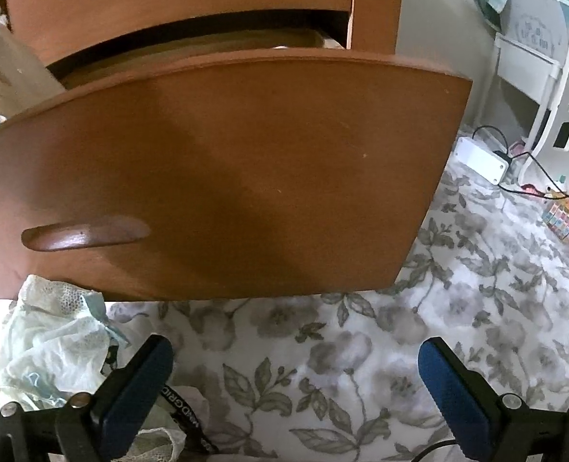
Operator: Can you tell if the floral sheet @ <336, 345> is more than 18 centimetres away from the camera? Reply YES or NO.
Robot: YES
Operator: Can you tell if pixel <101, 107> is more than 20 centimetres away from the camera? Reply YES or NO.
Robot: NO
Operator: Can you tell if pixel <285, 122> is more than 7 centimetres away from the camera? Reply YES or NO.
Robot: YES
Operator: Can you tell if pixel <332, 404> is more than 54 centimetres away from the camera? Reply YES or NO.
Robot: NO
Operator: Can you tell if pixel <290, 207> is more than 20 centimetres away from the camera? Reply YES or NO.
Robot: NO
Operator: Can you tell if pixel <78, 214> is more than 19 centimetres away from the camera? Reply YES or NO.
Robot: NO
